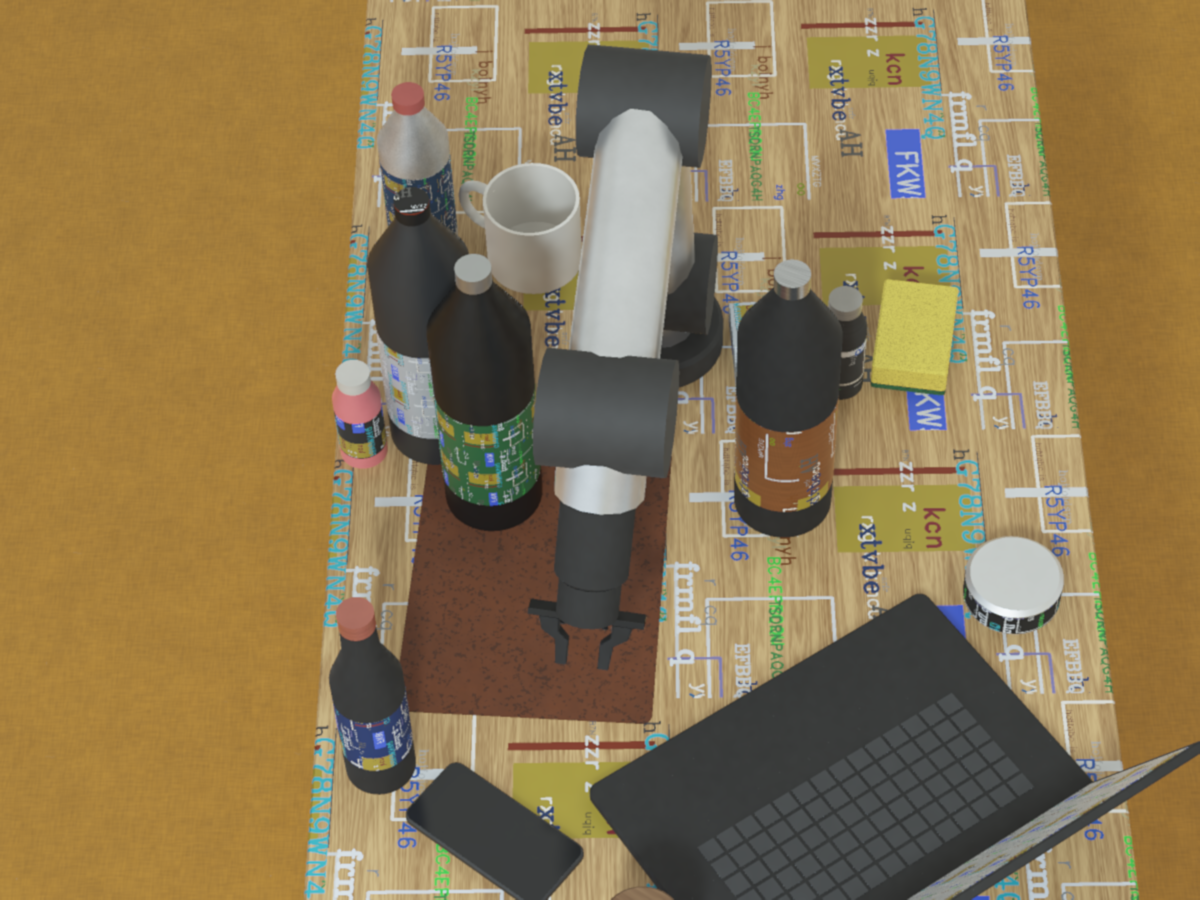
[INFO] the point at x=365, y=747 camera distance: 8 feet
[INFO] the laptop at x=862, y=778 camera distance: 8 feet
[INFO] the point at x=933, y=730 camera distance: 8 feet
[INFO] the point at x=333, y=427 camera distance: 11 feet
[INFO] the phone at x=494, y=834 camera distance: 8 feet
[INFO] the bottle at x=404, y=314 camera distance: 8 feet
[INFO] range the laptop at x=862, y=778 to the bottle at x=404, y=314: 2 feet
